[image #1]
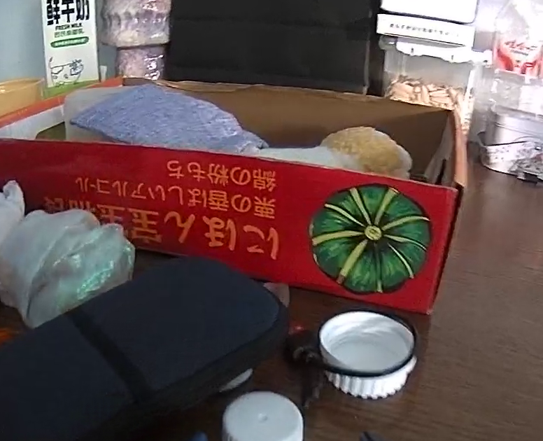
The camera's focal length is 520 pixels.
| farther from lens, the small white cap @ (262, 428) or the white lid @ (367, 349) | The white lid. |
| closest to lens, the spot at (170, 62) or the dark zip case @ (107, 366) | The dark zip case @ (107, 366). |
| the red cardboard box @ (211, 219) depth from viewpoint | 10.9 inches. |
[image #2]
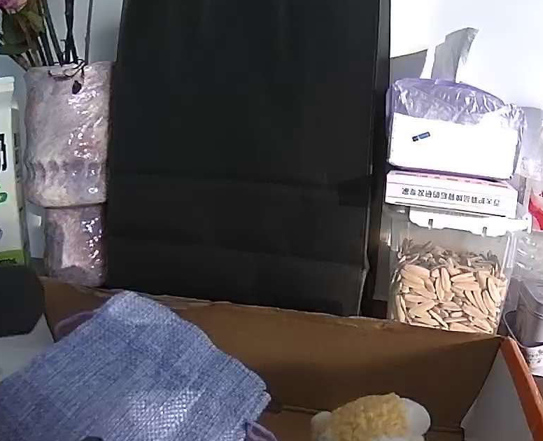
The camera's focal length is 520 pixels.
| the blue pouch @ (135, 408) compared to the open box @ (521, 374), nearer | The blue pouch. |
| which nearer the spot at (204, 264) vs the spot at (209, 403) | The spot at (209, 403). |
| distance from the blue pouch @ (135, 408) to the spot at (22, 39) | 18.1 inches. |
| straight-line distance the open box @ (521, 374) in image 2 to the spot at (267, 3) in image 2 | 14.0 inches. |
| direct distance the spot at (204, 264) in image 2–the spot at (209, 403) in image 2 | 10.7 inches. |
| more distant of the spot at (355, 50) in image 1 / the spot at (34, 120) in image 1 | The spot at (355, 50) in image 1. |
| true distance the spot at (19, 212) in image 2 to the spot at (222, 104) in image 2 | 9.7 inches. |
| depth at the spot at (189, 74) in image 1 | 25.8 inches. |
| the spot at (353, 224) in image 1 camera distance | 9.9 inches. |
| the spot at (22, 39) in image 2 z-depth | 19.5 inches. |
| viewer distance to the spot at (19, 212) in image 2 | 20.1 inches. |
